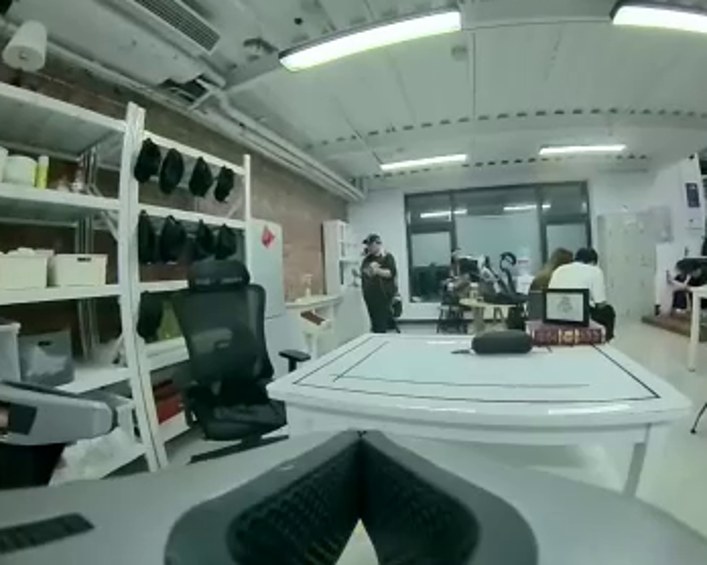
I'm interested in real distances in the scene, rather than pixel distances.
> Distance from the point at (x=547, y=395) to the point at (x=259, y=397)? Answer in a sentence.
The estimated distance from the point at (x=547, y=395) to the point at (x=259, y=397) is 1.25 metres.
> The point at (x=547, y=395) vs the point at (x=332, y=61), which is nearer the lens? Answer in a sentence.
Between the point at (x=547, y=395) and the point at (x=332, y=61), the one more in the foreground is the point at (x=547, y=395).
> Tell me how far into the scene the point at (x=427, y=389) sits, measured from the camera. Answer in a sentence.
The range from the camera to the point at (x=427, y=389) is 0.58 metres.
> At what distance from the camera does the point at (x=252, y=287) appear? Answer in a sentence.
Looking through the camera, the point at (x=252, y=287) is about 1.77 metres away.
